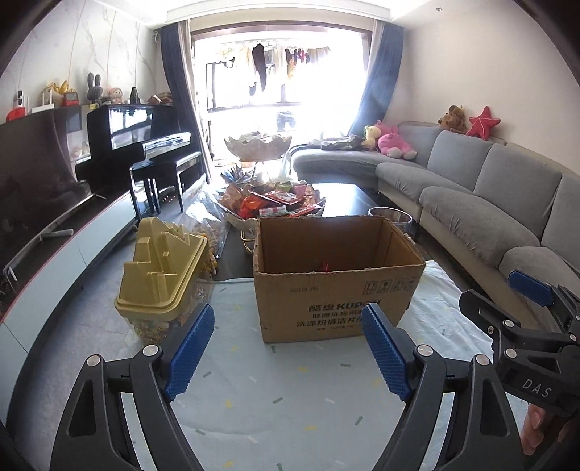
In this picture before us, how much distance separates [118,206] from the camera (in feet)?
3.870

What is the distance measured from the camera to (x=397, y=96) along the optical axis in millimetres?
2143

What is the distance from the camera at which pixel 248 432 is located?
0.678 ft

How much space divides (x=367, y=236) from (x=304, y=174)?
1.632m

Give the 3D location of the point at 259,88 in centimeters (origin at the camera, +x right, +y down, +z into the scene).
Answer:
(-41.7, -233.6, 268.8)

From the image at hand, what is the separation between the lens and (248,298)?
42.3cm

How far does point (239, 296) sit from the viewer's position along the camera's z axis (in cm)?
42.7

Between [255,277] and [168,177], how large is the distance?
1.952 m

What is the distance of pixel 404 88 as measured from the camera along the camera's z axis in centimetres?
205.5

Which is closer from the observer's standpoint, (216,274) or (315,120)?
(216,274)

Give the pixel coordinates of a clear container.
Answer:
[163,279]

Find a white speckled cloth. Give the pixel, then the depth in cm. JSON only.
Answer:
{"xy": [290, 391], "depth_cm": 26.2}

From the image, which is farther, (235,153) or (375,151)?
(375,151)

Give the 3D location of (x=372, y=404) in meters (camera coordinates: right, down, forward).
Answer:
(0.118, 0.217, 0.234)

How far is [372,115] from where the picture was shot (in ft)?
7.523

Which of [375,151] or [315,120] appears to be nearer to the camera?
[375,151]

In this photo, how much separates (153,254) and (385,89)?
3043mm

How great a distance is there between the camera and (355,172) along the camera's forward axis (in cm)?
183.3

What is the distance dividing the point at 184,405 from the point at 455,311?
521 mm
